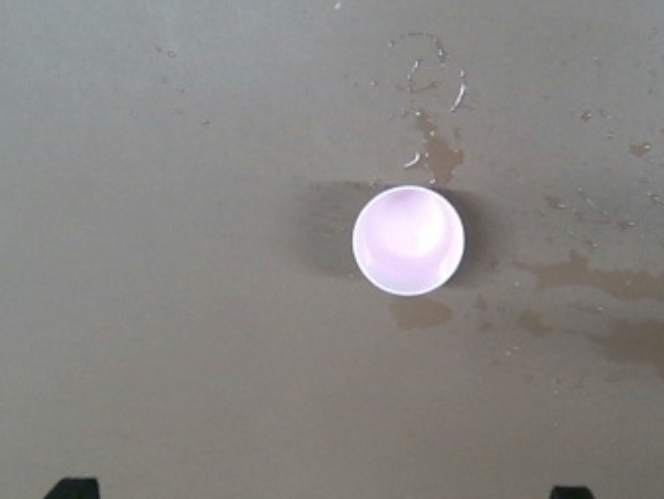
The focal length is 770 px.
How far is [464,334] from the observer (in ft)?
2.03

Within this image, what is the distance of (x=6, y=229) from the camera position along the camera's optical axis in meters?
0.64

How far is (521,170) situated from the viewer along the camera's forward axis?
58.8cm

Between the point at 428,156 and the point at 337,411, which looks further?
the point at 337,411

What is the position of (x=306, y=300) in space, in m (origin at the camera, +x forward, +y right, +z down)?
(0.628, -0.020, 0.042)

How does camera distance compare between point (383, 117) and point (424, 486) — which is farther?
point (424, 486)

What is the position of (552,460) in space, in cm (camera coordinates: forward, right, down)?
(63.3, 18.6, 17.7)

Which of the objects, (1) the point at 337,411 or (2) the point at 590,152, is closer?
(2) the point at 590,152

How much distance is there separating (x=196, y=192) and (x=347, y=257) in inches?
5.21

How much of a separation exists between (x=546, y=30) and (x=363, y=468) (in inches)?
15.22

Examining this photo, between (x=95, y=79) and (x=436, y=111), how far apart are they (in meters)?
0.27

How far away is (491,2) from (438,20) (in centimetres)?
4.2

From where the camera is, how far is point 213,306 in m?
0.64

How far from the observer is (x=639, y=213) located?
585 mm

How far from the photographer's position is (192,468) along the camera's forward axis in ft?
2.20

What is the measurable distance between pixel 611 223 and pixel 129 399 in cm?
42.6

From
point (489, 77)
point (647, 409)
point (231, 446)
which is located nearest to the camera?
point (489, 77)

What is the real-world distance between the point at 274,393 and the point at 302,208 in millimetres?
160

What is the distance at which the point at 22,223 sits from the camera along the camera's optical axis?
2.104 ft

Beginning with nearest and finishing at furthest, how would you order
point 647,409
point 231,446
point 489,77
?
point 489,77, point 647,409, point 231,446

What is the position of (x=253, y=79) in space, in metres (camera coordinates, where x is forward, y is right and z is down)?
(0.597, -0.061, -0.132)

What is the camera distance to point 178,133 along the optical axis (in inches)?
24.08

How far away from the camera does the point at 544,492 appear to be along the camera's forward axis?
2.098 ft
